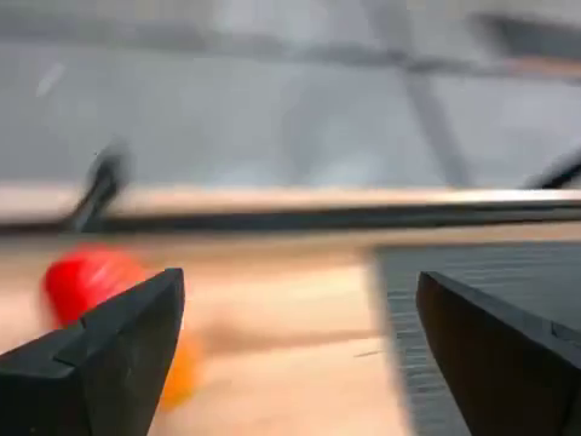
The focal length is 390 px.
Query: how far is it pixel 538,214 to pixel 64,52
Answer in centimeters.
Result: 172.1 centimeters
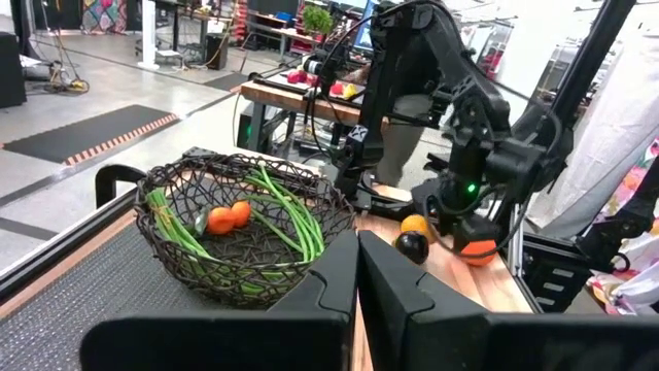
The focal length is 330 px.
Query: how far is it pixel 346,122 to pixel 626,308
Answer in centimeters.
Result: 216.5 centimeters
